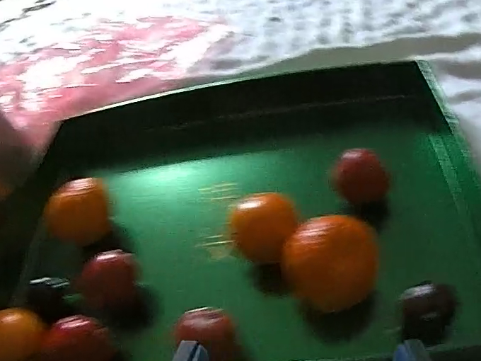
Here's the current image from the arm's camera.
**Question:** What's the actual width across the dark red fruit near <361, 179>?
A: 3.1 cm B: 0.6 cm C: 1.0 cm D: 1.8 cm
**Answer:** A: 3.1 cm

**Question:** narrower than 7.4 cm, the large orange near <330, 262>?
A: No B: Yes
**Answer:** B: Yes

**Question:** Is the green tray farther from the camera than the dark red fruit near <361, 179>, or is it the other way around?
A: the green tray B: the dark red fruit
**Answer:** A: the green tray

